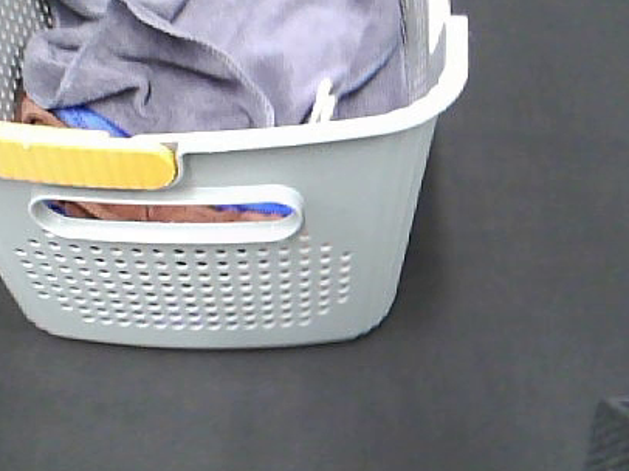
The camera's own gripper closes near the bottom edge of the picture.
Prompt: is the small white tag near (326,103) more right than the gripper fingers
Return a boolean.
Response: True

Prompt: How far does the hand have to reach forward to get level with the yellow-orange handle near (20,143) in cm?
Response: About 19 cm

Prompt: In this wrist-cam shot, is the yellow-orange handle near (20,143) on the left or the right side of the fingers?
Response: Left

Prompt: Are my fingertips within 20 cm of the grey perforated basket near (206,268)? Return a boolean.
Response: False

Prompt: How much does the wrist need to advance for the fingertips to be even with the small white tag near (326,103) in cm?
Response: About 37 cm

